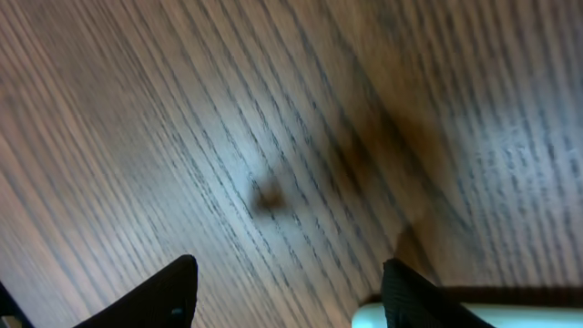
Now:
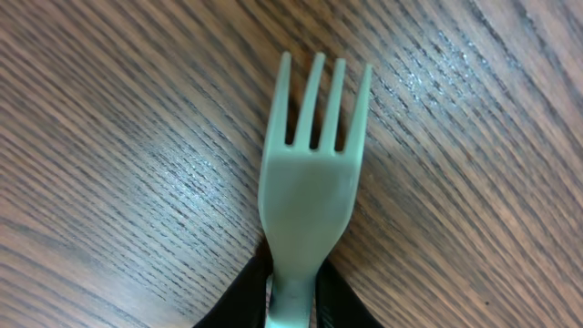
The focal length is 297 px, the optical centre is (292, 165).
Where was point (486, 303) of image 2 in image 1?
out of view
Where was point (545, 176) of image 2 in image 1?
out of view
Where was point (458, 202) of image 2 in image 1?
out of view
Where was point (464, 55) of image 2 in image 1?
out of view
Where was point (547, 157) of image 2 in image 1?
out of view
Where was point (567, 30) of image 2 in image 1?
out of view
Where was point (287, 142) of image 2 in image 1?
out of view
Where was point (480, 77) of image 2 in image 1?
out of view
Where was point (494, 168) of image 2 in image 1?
out of view
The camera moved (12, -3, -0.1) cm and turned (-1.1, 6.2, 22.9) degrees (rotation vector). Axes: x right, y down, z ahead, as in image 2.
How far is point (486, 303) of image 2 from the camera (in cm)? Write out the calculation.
In image 1: out of view, so can't triangulate
Estimated depth ≈ 9.7 cm
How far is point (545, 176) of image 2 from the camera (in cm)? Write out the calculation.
In image 1: out of view, so can't triangulate
Estimated depth ≈ 7.8 cm
